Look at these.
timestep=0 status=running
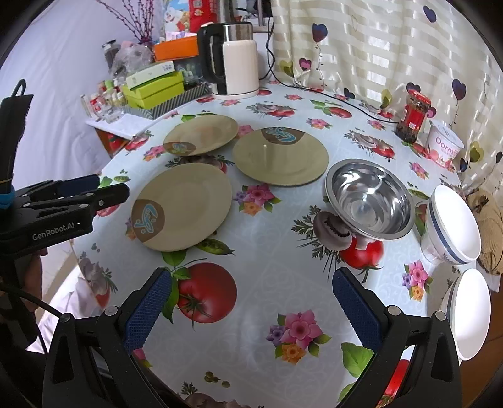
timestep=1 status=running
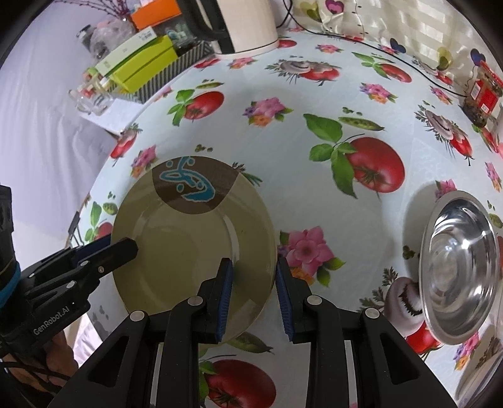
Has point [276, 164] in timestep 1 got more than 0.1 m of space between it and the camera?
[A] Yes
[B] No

[A]

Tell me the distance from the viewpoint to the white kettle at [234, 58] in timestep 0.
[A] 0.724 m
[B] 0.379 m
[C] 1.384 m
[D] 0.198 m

[B]

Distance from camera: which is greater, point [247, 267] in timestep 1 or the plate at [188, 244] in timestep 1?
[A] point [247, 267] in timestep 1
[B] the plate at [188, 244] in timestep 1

[B]

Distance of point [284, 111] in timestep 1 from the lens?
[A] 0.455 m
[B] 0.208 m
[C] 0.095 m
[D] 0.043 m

[B]

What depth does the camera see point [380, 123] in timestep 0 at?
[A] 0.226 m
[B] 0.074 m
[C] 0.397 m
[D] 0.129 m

[C]

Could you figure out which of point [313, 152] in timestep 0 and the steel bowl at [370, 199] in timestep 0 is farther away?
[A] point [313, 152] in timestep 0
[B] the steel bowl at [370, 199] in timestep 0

[A]

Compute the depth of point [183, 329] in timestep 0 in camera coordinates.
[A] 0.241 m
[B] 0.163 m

[B]

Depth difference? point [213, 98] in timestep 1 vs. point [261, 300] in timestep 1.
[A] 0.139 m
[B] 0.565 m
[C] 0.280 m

[A]

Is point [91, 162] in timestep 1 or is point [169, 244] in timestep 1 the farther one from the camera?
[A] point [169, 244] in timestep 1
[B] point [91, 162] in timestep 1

[B]

